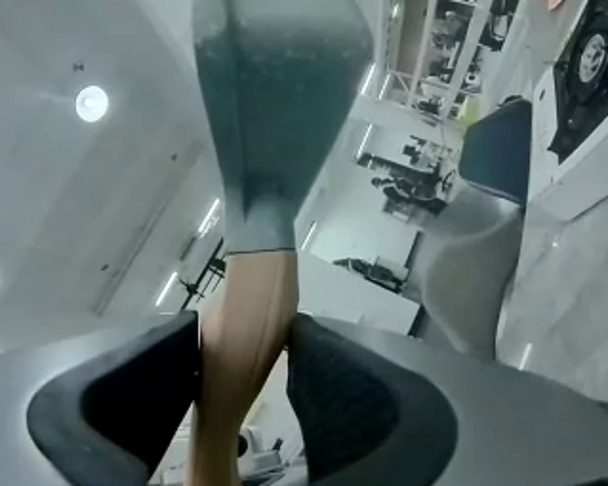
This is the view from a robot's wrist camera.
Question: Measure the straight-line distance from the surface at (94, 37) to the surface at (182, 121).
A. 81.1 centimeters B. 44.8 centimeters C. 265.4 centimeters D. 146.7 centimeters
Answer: C

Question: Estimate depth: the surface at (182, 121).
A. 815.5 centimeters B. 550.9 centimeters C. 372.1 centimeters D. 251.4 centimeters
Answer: B

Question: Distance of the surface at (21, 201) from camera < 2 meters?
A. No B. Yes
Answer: A

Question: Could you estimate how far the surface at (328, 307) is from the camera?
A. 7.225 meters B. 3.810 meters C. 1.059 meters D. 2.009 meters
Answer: B

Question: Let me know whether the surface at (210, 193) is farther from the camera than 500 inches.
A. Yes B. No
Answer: B

